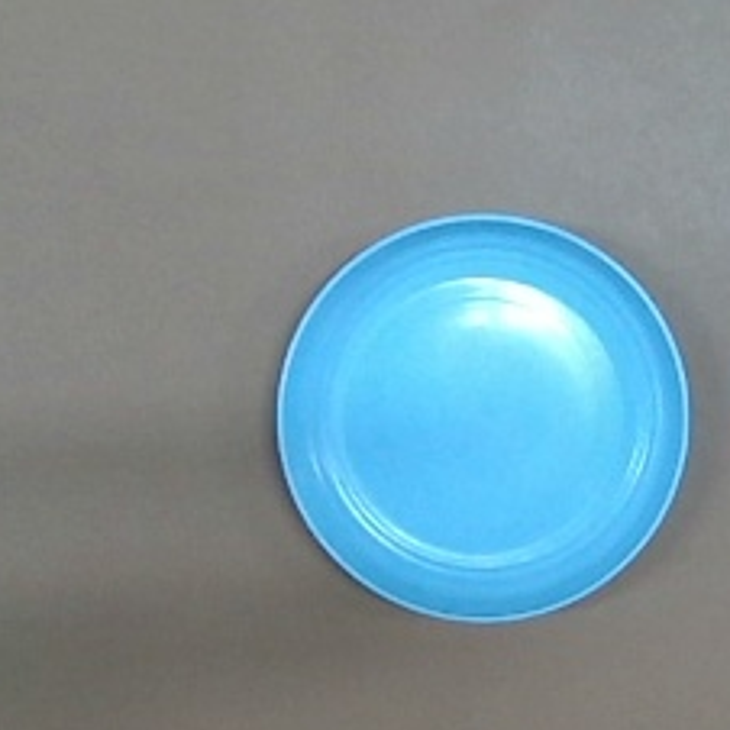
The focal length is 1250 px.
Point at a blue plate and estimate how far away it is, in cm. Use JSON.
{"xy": [486, 389], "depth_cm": 61.6}
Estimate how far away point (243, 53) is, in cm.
60.5
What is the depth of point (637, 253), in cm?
61.2
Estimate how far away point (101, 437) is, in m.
0.627
